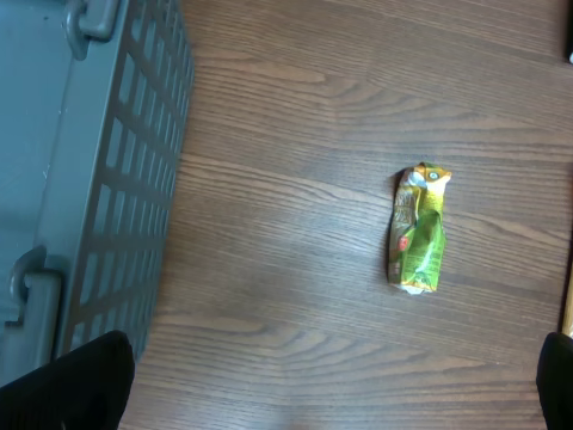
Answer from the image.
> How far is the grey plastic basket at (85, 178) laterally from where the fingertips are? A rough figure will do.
Left by 112 mm.
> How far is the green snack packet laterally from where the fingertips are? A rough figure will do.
Right by 88 mm.
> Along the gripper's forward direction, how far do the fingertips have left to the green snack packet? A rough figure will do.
275 mm.
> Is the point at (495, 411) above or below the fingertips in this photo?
Below.
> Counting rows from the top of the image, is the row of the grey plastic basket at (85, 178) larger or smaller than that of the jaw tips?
Smaller.
